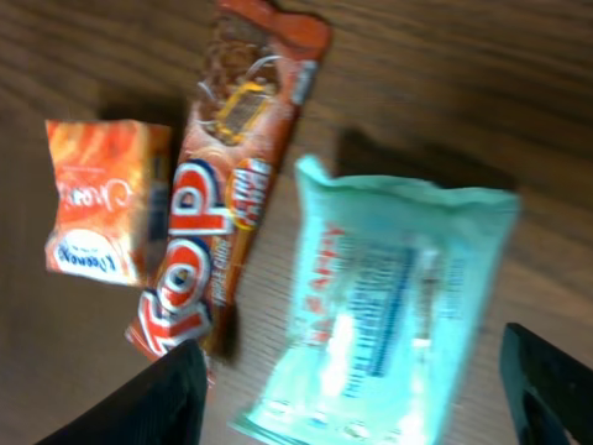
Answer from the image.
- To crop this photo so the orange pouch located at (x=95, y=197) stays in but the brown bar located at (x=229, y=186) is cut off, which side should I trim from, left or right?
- Right.
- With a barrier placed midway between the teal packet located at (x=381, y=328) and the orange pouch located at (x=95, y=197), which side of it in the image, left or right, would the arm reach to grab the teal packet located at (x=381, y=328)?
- Right.
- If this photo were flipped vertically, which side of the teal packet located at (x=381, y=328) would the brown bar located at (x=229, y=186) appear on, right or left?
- Left.
